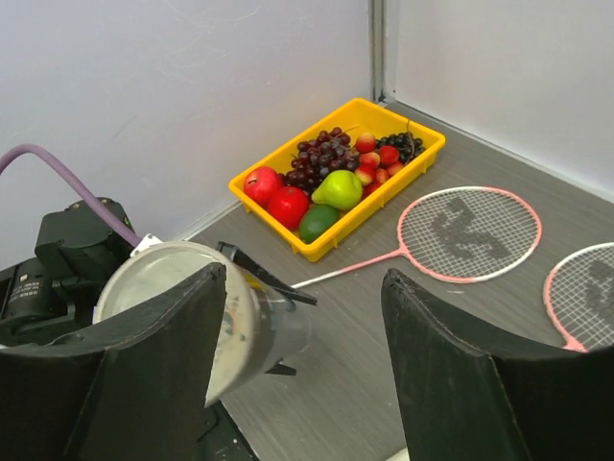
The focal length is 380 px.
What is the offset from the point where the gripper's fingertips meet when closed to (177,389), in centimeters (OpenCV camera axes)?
(-3.1, 2.3, -5.2)

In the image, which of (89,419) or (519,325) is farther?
(519,325)

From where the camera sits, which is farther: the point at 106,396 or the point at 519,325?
the point at 519,325

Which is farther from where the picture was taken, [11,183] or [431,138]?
[431,138]

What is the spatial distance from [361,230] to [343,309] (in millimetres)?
160

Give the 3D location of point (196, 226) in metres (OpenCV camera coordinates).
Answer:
(-0.234, -0.008, 0.783)

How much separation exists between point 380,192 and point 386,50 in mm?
428

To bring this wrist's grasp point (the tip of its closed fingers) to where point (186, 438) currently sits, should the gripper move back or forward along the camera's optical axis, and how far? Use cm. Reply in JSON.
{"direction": "back", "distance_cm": 4.4}

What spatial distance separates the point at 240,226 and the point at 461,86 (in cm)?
54.5

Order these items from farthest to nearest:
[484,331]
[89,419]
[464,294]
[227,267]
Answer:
[464,294] > [227,267] > [484,331] > [89,419]

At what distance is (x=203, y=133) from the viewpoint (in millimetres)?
726

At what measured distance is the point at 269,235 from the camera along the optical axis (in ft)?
2.35

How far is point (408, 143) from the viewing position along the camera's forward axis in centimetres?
74.5

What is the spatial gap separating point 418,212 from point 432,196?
0.05 meters

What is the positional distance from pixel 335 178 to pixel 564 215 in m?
0.40

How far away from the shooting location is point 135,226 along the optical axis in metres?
0.74

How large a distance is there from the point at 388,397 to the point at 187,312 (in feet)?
1.55

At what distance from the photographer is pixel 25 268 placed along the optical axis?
349 millimetres

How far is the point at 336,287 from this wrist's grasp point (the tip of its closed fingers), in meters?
0.48

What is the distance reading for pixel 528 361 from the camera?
0.05 meters

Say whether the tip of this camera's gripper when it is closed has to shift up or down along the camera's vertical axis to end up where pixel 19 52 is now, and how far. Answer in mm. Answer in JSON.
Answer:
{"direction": "up", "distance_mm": 250}

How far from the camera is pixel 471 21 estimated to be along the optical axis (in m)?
0.69

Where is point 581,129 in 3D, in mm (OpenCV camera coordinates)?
(476, -175, 646)

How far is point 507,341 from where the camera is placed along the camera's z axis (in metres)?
0.08

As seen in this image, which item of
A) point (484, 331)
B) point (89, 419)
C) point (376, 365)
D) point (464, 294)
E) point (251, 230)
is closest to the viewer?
point (89, 419)

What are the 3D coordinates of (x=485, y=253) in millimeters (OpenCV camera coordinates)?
(294, 38, 619)

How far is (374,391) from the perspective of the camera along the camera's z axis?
20.26 inches
